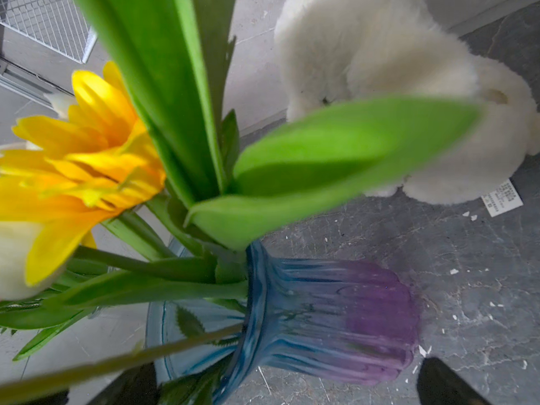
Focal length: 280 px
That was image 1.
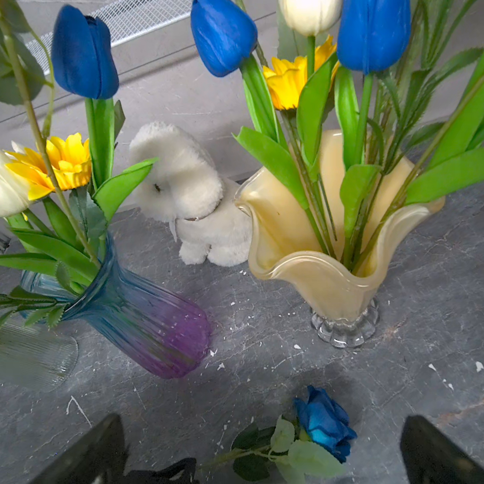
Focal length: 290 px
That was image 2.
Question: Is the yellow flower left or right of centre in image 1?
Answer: left

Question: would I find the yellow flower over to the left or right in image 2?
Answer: left

